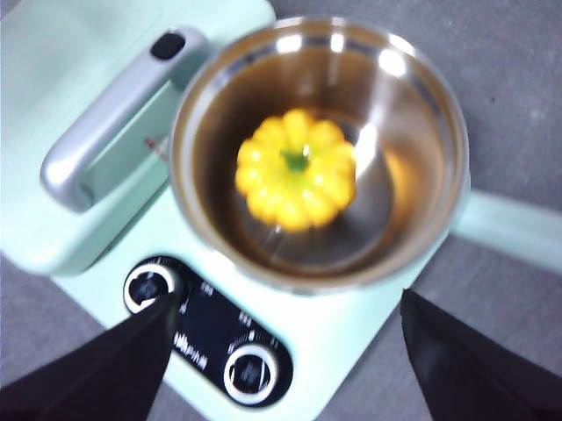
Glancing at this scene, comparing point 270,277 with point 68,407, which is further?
point 270,277

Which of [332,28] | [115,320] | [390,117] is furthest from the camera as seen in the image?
[115,320]

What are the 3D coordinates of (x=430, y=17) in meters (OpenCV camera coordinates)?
(0.137, -0.185, 0.382)

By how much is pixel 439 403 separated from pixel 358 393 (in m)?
0.234

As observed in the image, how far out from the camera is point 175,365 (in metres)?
0.266

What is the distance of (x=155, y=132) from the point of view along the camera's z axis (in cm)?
26.4

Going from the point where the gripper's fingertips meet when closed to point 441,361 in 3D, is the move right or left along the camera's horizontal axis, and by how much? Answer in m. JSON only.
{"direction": "right", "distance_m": 0.035}

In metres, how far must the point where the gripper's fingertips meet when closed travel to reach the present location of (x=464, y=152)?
0.128

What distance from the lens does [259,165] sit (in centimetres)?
24.5

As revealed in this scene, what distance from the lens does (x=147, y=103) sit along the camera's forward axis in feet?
0.778

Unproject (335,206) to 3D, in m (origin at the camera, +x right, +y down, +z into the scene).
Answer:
(0.029, -0.002, 0.243)

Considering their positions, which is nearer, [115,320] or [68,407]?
[68,407]

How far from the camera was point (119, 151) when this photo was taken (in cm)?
25.5

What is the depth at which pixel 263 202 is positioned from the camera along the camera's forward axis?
0.243 metres

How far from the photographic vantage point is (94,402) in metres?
0.079

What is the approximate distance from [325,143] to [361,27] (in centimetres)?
6.8

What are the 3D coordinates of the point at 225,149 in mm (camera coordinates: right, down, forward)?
(-39, -37, 244)

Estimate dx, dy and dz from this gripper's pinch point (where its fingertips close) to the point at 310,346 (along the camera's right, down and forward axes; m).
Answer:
(0.014, 0.063, 0.142)

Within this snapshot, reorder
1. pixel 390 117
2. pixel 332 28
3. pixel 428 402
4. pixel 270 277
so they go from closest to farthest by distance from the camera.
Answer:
1. pixel 428 402
2. pixel 270 277
3. pixel 332 28
4. pixel 390 117

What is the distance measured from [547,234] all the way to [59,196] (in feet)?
0.902

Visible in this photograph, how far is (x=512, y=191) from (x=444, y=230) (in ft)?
0.629

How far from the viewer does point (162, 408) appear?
1.027 ft

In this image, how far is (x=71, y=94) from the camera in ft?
0.904

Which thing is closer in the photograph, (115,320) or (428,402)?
(428,402)

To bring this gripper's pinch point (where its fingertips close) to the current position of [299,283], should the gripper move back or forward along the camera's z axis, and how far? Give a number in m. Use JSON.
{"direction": "forward", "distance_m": 0.071}

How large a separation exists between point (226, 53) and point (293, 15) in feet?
0.689

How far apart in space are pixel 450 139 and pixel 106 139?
19.0cm
